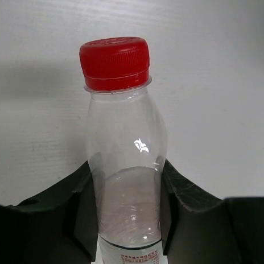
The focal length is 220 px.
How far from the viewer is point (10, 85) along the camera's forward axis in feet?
0.59

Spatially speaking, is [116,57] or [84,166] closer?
[116,57]

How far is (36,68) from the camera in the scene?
7.18 inches

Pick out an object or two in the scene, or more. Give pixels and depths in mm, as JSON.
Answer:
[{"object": "bottle", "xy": [123, 160], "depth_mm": 115}, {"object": "red cap", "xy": [114, 58], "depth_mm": 92}]

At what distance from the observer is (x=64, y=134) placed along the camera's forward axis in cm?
21.0

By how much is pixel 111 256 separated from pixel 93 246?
0.03 m

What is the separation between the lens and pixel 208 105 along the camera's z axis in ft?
0.87

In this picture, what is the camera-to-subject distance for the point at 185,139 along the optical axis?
0.885 ft

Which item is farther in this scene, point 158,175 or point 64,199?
point 158,175

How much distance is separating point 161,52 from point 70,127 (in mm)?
115

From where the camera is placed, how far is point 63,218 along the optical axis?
0.219 feet

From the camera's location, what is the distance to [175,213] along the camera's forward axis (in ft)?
0.21

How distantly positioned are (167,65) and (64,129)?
0.12m

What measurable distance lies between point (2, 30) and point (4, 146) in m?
0.09

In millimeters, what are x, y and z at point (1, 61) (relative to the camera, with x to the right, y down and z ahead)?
(-99, -54, 171)

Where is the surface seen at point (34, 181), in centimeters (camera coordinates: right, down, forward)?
(-9.3, 4.7, 21.4)

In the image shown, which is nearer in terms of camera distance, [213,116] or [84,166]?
[84,166]

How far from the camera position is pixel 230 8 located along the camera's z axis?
9.16 inches
